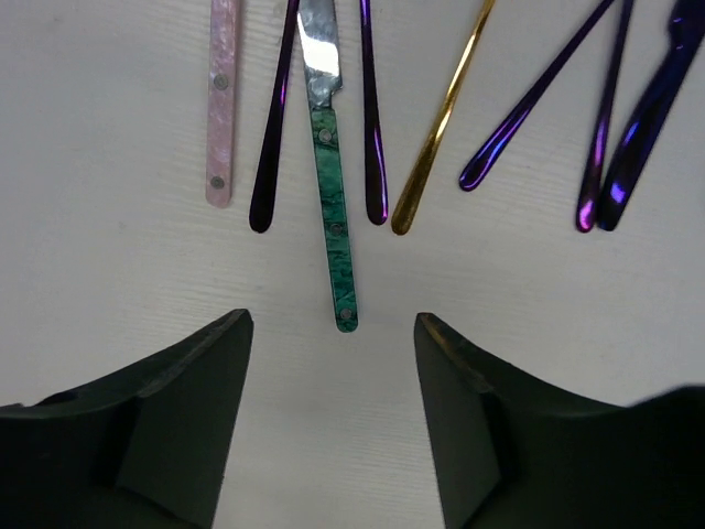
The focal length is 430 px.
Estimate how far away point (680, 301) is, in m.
0.251
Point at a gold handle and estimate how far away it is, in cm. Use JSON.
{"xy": [441, 121], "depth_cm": 21.3}
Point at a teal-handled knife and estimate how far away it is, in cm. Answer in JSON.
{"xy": [334, 220], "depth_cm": 21.8}
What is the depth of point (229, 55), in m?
0.192
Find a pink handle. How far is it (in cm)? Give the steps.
Location: (221, 99)
Edge pixels: (207, 103), (235, 104)
Span in pixels = sqrt((235 - 207)^2 + (104 - 103)^2) = 28 px
True span: about 1.2 cm
Distance = focal length * true span / span in pixels = 430 * 1.2 / 28 = 18.4 cm
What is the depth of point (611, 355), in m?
0.259
